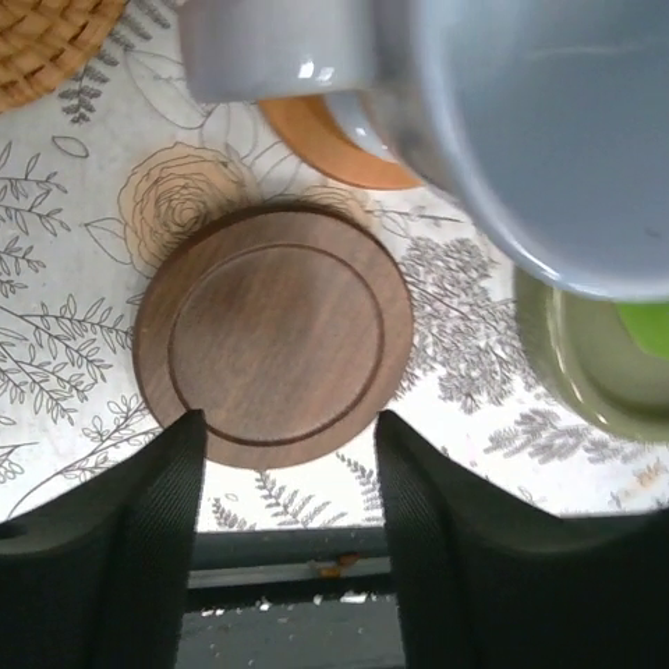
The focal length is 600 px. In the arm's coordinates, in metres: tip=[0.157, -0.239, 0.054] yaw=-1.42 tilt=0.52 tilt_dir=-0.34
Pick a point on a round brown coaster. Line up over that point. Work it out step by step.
Round brown coaster: pixel (275, 314)
Spot straight below the gripper: (257, 346)
Error right in the picture ≈ 0.006 m
Error up in the picture ≈ 0.010 m
Picture right, in the arm's axes = (cos(yaw), sin(yaw)) = (cos(-1.42), sin(-1.42)) = (0.150, -0.989)
Picture up, in the arm's axes = (-sin(yaw), cos(yaw)) = (0.989, 0.150)
Move = error right · picture right + error up · picture up = 0.006 · (0.150, -0.989) + 0.010 · (0.989, 0.150) = (0.011, -0.004) m
Goal = tip + move = (0.157, -0.239) + (0.011, -0.004) = (0.168, -0.243) m
Length of the move = √(0.011² + (-0.004)²) = 0.012 m
Lined up to begin with (within 0.02 m)? 0.012 < 0.02, so yes
